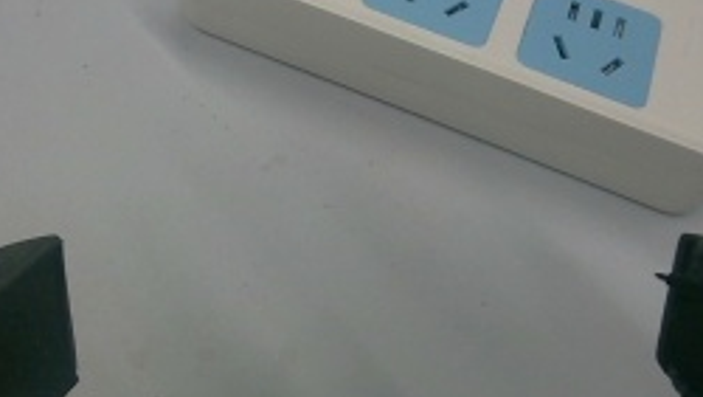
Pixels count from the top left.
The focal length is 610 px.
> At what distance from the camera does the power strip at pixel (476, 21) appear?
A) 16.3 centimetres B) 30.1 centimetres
A
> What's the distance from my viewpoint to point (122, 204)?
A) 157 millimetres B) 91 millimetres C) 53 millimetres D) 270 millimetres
A
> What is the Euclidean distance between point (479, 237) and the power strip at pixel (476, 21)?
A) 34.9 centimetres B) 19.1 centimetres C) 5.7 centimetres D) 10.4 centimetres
C
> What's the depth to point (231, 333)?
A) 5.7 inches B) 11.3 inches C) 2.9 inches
A
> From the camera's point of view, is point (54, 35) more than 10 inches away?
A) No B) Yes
A
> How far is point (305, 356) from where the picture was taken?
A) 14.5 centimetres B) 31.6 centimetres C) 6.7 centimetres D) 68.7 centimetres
A
